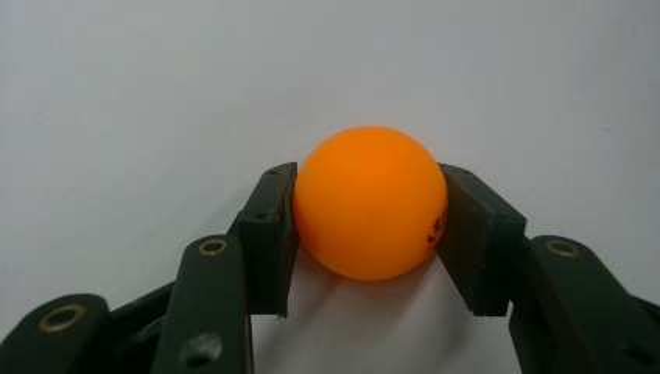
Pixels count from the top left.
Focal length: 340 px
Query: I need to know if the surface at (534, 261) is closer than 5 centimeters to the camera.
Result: No
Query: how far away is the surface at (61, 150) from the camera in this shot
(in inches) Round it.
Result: About 5 inches.
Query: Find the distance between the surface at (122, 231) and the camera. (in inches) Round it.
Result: The depth is 4 inches.
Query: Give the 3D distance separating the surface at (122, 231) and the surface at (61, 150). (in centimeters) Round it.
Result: Looks like 5 centimeters.
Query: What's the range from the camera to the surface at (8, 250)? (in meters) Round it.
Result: Its depth is about 0.11 meters.
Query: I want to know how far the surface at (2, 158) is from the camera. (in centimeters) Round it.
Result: Its depth is about 12 centimeters.
